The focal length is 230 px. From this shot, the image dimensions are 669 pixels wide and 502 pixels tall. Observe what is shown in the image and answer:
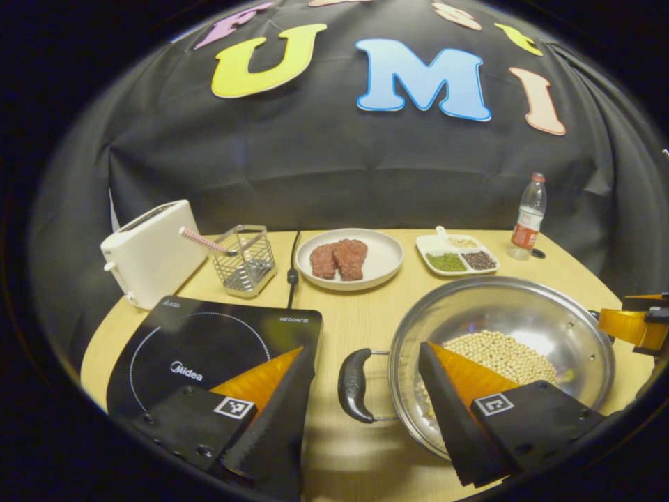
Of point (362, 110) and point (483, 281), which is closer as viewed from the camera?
point (483, 281)

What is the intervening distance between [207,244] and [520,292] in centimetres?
48.1

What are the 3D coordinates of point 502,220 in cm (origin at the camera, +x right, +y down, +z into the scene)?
(52.7, -11.3, 55.3)

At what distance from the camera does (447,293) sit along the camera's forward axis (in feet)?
0.76

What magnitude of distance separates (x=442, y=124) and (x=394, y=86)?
16.5 cm

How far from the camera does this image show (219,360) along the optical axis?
192 mm

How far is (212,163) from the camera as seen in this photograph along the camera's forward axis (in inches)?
20.35

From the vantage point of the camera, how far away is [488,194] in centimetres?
51.0

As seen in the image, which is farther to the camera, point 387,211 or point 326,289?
point 387,211

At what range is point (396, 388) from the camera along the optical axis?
0.14m

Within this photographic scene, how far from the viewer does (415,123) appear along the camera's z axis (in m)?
0.44

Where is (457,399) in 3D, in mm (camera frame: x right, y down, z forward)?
(53, 77, 68)

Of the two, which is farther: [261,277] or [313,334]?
[261,277]

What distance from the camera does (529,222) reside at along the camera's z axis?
1.119ft

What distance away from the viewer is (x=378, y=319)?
11.99 inches

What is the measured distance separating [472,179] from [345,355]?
1.869 ft

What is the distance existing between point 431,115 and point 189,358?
0.70 m

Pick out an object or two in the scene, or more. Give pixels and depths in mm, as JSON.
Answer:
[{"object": "flat glossy black induction cooktop", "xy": [207, 341], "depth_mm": 214}]
